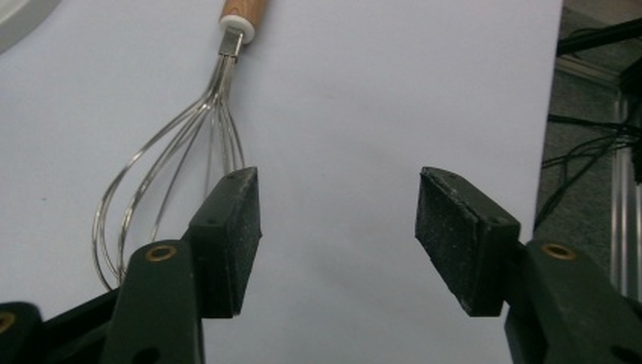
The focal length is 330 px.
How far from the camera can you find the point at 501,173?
176 mm

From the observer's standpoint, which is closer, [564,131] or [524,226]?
[524,226]

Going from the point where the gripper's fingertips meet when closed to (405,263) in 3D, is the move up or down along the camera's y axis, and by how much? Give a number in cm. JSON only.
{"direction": "down", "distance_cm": 3.2}

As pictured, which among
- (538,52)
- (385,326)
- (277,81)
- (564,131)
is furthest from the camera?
(564,131)

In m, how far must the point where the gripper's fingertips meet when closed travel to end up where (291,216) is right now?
0.054

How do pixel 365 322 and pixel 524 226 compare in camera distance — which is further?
pixel 524 226

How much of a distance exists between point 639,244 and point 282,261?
1.177 metres

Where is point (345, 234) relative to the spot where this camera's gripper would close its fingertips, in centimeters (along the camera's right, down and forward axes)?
(0.4, 1.9, 4.6)

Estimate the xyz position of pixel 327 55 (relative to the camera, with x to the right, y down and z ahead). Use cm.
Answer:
(0.5, -7.7, 20.1)

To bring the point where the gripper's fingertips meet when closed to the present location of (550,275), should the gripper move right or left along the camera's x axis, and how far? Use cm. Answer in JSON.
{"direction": "right", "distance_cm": 3.4}

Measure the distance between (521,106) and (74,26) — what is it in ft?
0.906

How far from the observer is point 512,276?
7.1 centimetres

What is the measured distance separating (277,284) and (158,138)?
0.323 feet

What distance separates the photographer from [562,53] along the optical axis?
44.43 inches

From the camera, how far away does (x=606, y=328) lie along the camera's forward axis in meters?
0.050

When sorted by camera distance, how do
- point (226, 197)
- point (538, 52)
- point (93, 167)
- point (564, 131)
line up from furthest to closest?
point (564, 131) > point (538, 52) > point (93, 167) > point (226, 197)

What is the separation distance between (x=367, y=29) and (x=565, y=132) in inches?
44.22

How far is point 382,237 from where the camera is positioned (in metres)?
0.159

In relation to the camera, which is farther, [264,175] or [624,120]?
[624,120]

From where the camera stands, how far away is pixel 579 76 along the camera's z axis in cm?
114.3

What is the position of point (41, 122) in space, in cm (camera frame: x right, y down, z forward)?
(-14.8, -3.1, 17.3)

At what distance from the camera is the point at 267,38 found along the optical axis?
0.671 ft

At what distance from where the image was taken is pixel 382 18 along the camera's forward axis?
8.52 inches

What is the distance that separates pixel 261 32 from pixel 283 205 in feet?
0.380

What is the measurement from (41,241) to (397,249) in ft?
0.539

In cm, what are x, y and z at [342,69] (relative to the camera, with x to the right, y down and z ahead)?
(1.4, -6.7, 19.7)

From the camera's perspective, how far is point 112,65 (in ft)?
0.626
